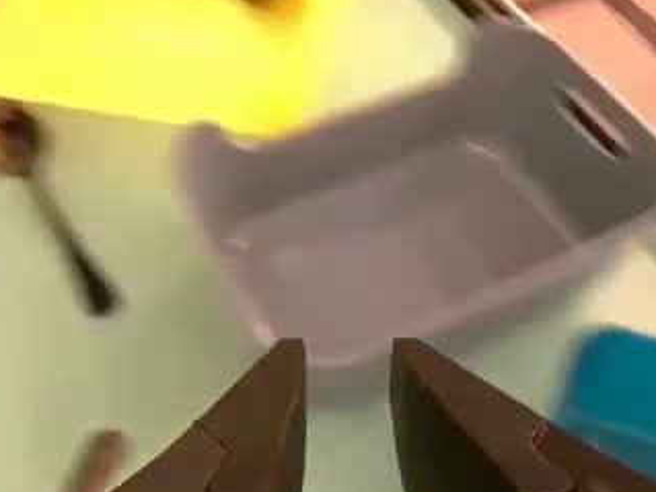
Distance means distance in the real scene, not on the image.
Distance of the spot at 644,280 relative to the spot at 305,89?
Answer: about 21.6 cm
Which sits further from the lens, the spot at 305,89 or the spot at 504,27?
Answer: the spot at 305,89
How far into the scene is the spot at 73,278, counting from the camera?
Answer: about 35.6 cm
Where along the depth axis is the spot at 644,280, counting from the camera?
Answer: about 35.1 cm
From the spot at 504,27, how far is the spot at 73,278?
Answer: about 26.1 cm
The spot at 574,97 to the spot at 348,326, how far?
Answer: about 16.1 cm
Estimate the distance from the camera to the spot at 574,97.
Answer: about 34.3 cm
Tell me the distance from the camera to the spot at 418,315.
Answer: about 33.9 cm
